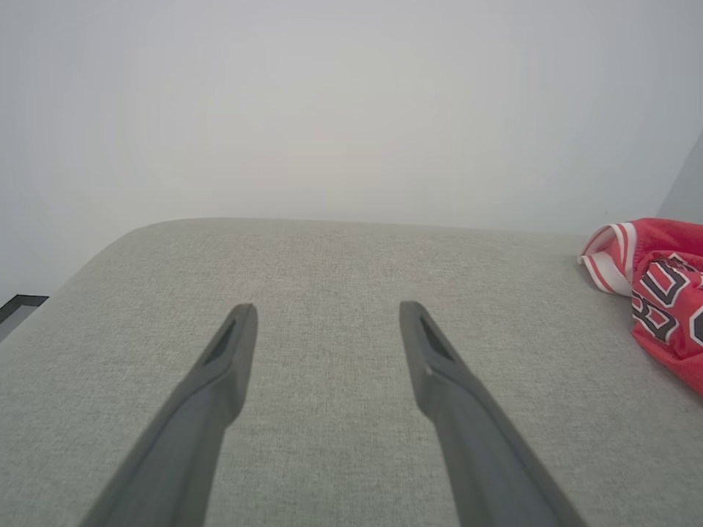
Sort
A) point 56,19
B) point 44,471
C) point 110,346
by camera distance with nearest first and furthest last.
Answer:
point 44,471, point 110,346, point 56,19

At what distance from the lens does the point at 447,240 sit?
407 millimetres

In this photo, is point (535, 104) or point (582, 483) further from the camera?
point (535, 104)

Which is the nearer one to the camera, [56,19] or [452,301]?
[452,301]

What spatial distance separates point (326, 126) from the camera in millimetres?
602

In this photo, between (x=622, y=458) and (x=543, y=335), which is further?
(x=543, y=335)

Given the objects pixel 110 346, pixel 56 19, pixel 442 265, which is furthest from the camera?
pixel 56 19

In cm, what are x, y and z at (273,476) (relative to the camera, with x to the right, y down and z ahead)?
(-4.3, 11.6, 19.7)

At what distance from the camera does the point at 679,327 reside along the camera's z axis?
0.25 m

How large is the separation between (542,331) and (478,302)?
0.168 ft

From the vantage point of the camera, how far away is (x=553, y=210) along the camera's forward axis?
0.69 metres

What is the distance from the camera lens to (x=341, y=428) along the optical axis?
218 mm

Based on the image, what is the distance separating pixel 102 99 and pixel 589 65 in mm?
786

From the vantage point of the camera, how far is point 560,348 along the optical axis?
0.894ft

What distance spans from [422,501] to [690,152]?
84.1 centimetres

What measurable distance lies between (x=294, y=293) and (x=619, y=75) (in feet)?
2.01

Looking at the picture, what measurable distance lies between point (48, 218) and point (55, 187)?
0.278 feet

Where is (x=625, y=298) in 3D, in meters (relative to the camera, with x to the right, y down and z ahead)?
(0.240, 0.030, 0.325)

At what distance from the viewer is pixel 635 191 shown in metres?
0.67

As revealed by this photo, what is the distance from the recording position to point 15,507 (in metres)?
0.17

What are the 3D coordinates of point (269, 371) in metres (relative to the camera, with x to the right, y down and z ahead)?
(-0.057, 0.074, 0.249)

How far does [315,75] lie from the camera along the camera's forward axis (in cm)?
55.3

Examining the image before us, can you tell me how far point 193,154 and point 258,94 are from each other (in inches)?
6.52
